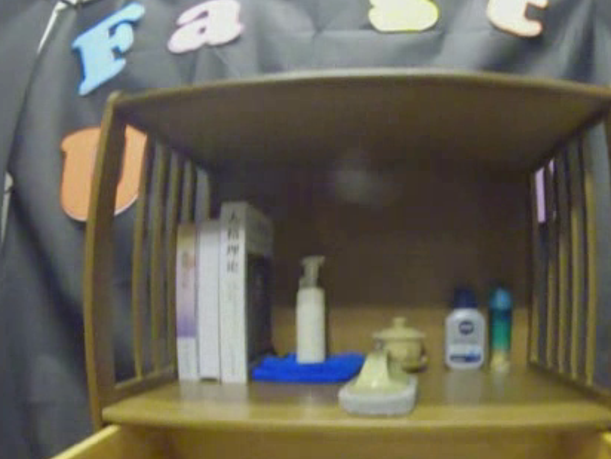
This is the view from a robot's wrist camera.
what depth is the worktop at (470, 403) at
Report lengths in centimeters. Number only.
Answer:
45.5
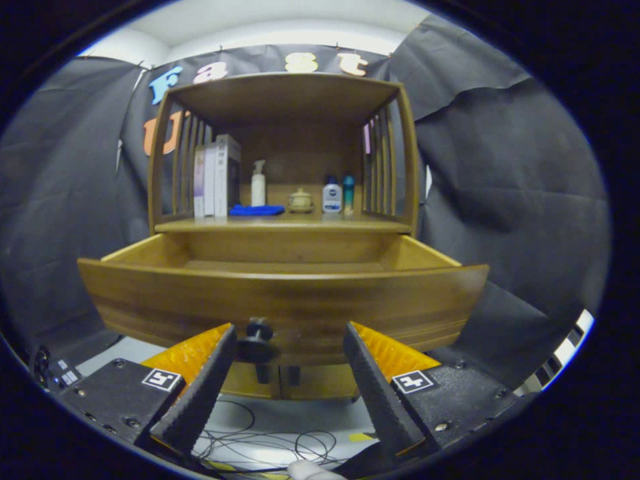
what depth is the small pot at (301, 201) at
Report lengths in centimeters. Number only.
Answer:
64.9
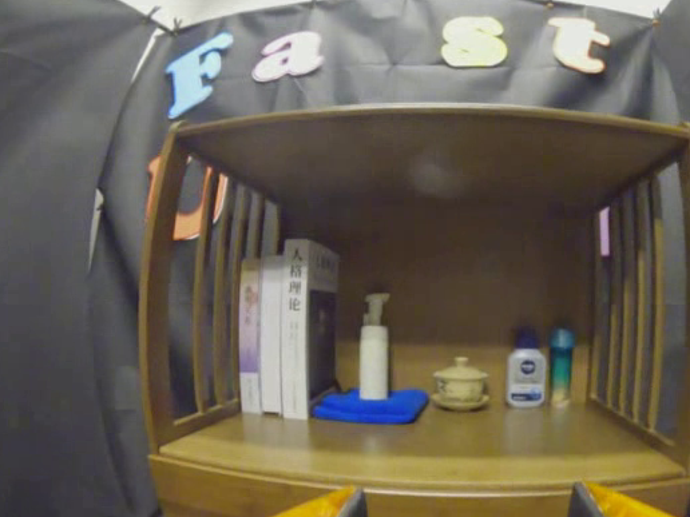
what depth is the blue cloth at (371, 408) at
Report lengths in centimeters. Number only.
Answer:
54.0
